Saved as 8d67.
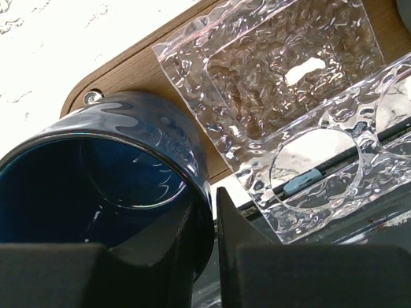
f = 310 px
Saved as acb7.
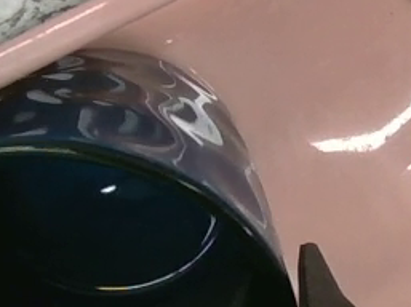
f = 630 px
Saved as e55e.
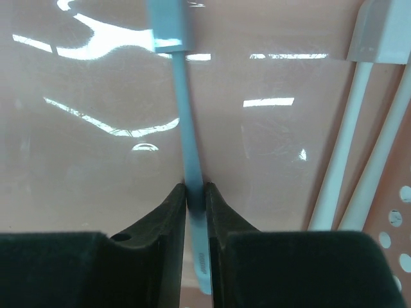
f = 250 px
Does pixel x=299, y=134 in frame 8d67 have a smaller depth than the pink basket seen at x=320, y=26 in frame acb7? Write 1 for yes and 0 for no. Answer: 1
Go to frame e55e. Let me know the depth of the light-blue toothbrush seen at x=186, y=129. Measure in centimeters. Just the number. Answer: 13.2
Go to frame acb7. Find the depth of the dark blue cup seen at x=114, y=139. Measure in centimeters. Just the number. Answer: 11.2
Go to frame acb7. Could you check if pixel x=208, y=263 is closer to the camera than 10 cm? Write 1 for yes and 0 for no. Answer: 0
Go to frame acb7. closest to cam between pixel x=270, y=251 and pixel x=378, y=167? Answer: pixel x=270, y=251
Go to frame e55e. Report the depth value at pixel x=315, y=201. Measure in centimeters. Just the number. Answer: 15.0
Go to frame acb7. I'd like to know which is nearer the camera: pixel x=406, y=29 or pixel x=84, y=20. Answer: pixel x=84, y=20
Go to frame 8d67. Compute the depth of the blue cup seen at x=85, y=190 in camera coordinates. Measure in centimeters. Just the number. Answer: 18.5
